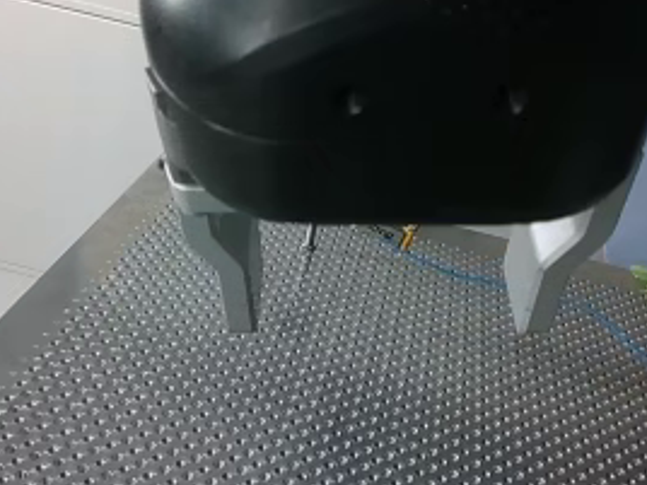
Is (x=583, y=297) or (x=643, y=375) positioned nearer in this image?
(x=643, y=375)

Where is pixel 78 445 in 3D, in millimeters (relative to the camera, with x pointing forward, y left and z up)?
(601, 202, -167)

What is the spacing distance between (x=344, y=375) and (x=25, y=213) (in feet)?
4.184

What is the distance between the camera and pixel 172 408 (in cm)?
65.4

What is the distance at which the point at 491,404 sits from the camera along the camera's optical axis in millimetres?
739

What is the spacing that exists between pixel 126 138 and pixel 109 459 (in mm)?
1121

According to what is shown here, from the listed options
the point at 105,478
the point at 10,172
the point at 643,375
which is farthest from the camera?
the point at 10,172

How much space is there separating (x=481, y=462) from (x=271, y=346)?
9.36 inches

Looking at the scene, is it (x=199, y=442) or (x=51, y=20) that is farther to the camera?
(x=51, y=20)

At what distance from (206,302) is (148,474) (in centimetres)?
24.0

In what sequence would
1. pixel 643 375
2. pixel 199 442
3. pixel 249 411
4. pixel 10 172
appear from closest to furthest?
1. pixel 199 442
2. pixel 249 411
3. pixel 643 375
4. pixel 10 172

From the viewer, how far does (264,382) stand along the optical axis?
27.73 inches

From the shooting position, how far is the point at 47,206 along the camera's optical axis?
5.708 ft

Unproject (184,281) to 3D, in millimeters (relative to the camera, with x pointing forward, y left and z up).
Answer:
(823, 155, -43)

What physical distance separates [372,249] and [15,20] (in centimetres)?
99.2

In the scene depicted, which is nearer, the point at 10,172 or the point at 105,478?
the point at 105,478

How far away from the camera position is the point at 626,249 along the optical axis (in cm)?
113.9

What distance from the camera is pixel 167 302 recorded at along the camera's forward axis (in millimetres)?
783

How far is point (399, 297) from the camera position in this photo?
873 millimetres

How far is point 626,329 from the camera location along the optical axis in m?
0.906

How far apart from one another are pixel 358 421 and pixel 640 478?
0.274m

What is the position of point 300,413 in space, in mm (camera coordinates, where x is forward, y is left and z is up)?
(676, 21, -160)

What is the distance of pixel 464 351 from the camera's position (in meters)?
0.806
